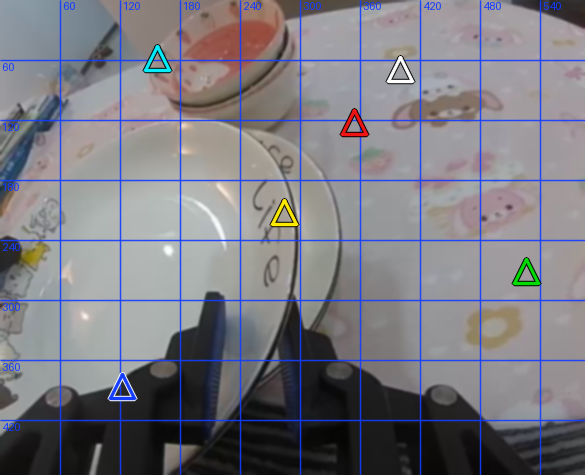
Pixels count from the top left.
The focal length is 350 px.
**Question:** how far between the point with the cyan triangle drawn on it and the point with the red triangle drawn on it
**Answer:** 17.9cm

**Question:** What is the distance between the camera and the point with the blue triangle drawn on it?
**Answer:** 6.6cm

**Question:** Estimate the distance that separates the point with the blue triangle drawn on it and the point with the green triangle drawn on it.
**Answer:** 21.2cm

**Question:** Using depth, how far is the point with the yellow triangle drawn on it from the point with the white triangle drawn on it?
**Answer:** 24.0cm

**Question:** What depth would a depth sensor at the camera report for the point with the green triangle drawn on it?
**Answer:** 17.6cm

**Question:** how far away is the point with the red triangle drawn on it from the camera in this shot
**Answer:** 27.1cm

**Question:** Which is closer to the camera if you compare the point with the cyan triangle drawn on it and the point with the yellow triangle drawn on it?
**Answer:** The point with the yellow triangle drawn on it

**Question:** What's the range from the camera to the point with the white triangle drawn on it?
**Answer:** 28.5cm

